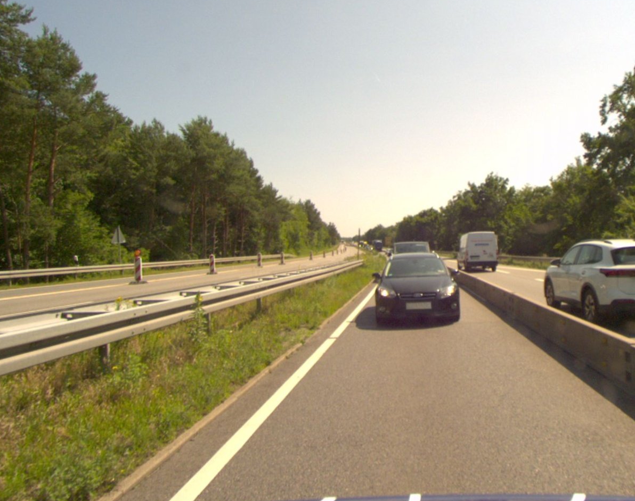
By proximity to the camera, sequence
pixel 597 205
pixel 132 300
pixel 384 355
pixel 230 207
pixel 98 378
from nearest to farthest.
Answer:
pixel 98 378
pixel 384 355
pixel 132 300
pixel 597 205
pixel 230 207

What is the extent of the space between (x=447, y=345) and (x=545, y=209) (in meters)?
60.6

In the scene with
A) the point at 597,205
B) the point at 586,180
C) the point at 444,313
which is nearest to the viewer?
the point at 444,313

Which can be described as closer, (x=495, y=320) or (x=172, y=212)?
(x=495, y=320)

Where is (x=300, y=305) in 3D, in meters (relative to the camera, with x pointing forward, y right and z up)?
(11.35, -0.27, -1.24)

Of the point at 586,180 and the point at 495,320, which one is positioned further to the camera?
the point at 586,180

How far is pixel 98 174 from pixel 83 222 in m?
11.0

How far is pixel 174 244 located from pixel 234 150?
43.9 ft

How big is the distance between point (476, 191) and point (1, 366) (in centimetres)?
6704

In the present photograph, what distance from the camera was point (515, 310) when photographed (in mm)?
9376

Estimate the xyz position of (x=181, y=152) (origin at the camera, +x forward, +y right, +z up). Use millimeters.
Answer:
(47102, -11521, 8751)

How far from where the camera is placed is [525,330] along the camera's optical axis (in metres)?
8.61

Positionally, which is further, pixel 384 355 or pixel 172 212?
pixel 172 212

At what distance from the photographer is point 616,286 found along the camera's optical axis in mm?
6953

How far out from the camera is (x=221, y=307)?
26.3ft

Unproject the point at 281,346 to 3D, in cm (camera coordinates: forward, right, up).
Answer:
(830, -50, -159)

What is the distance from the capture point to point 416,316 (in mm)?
9322

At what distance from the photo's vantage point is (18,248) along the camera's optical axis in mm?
33042

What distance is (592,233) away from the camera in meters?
50.2

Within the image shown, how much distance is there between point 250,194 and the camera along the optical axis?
2304 inches

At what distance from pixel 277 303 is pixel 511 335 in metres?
5.48

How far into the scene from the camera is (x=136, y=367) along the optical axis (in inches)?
251

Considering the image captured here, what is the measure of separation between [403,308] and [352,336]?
3.78 ft
